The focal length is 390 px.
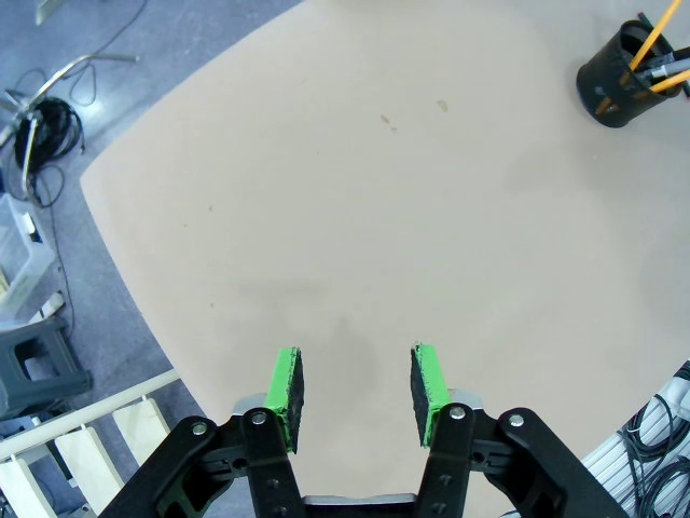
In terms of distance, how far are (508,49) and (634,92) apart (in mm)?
143

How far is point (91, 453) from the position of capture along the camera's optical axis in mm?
879

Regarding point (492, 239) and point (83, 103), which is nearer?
point (492, 239)

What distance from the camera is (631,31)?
0.809ft

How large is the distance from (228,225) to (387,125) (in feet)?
0.593

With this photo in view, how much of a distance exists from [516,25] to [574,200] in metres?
0.202

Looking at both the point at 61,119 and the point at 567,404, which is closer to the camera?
the point at 567,404

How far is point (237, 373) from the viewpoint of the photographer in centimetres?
36.8

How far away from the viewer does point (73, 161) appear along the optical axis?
4.279ft

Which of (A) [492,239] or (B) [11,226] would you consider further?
(B) [11,226]

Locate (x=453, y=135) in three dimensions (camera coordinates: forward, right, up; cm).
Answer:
(35.0, 10.4, 12.3)

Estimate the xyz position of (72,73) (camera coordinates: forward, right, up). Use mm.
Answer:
(1305, -1224, 858)

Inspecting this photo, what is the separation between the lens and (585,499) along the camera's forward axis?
0.231 feet

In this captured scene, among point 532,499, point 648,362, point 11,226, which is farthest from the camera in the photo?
point 11,226

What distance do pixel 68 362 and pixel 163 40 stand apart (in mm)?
1346

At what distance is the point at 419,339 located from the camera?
13.96 inches

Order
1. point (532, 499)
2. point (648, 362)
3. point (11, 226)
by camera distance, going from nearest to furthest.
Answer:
point (532, 499) → point (648, 362) → point (11, 226)

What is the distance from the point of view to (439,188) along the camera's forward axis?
0.352 meters

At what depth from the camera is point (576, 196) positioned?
1.118ft

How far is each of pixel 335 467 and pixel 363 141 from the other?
32.4 cm

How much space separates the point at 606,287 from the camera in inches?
13.34

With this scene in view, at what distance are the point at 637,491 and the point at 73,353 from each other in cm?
182.9

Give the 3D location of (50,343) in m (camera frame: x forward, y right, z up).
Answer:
(1.216, -1.166, -0.314)
